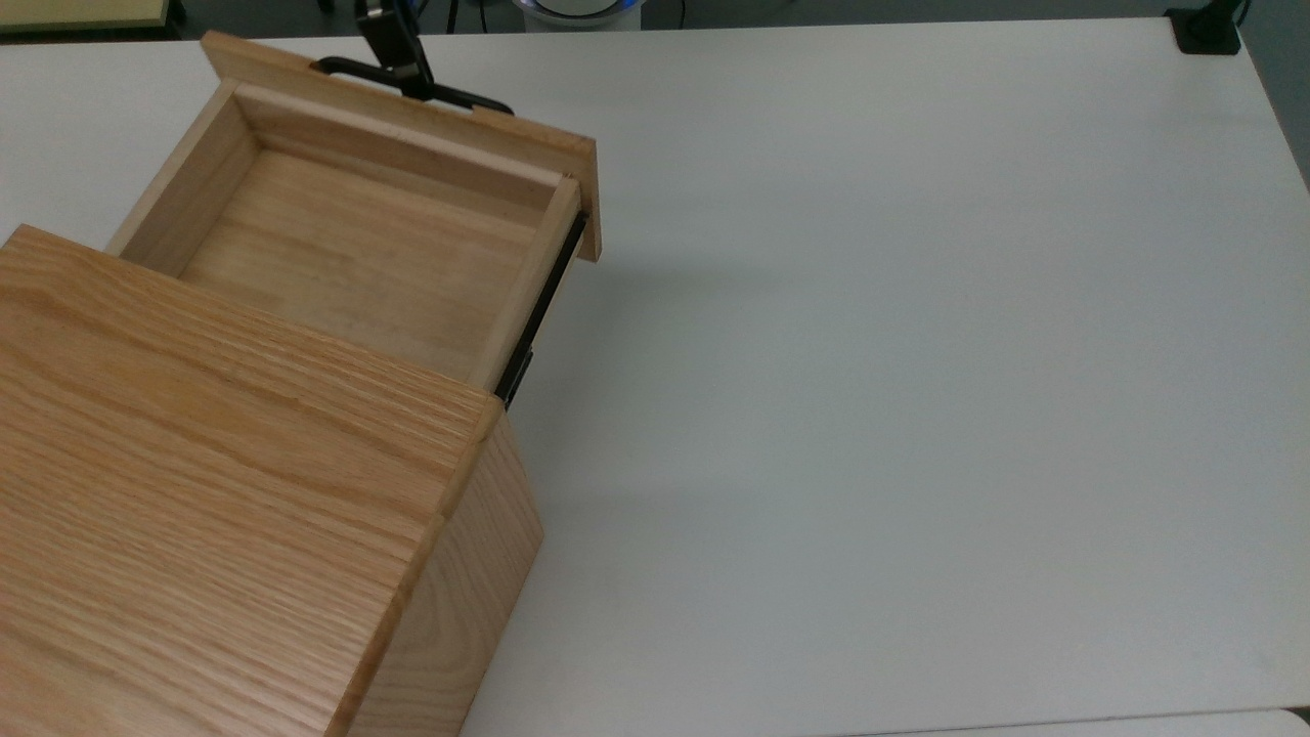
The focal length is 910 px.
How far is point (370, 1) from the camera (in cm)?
60.4
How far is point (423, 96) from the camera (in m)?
0.701
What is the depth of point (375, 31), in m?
0.614
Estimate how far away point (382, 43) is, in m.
0.628
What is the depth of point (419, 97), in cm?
69.5
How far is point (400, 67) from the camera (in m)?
0.673
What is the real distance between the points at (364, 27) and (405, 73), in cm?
7.3
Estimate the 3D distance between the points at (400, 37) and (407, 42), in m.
0.010
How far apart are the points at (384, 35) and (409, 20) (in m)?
0.036
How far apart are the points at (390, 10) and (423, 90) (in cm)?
9.1
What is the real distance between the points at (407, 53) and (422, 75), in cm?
4.2
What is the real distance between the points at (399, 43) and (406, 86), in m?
0.055
